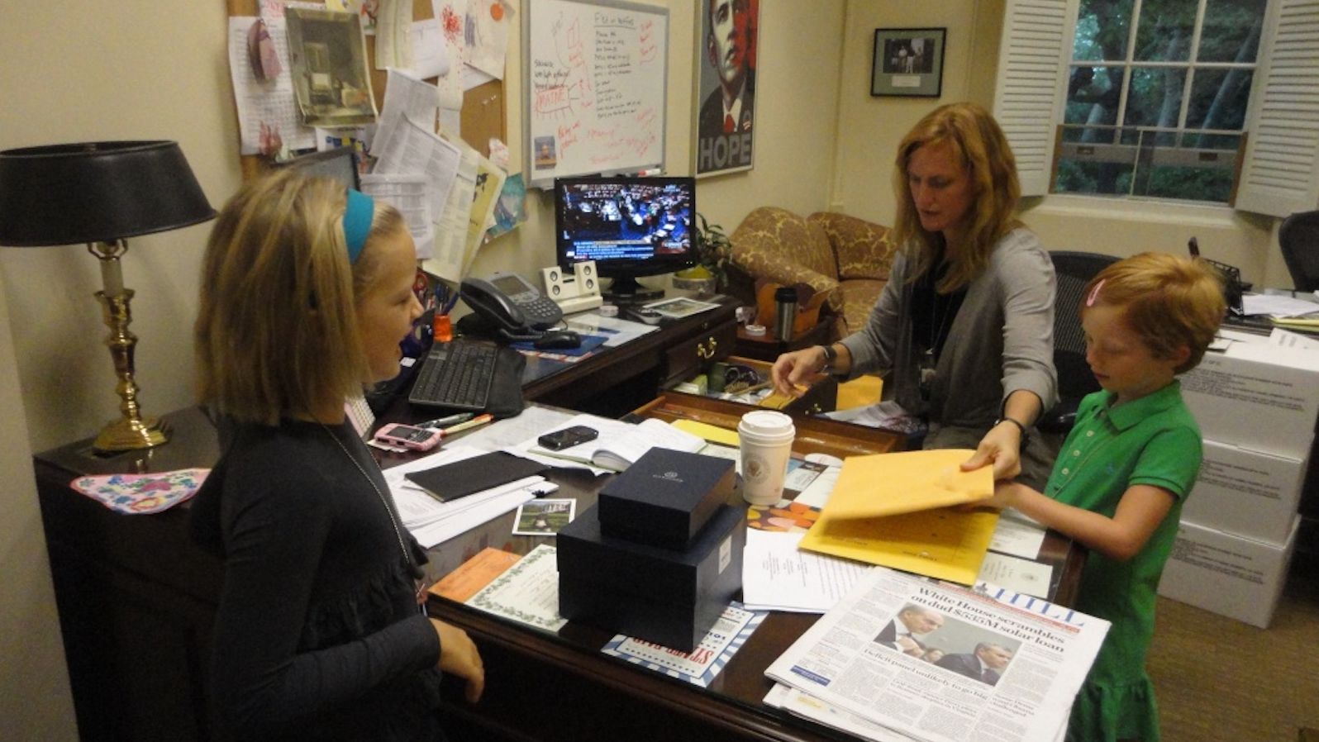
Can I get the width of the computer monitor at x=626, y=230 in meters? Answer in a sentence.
The span of the computer monitor at x=626, y=230 from edge to edge is 0.39m.
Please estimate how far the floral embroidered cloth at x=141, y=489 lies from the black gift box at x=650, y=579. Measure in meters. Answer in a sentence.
The vector from the floral embroidered cloth at x=141, y=489 to the black gift box at x=650, y=579 has a length of 0.86m.
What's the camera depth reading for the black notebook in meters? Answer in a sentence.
The image puts the black notebook at a depth of 1.92m.
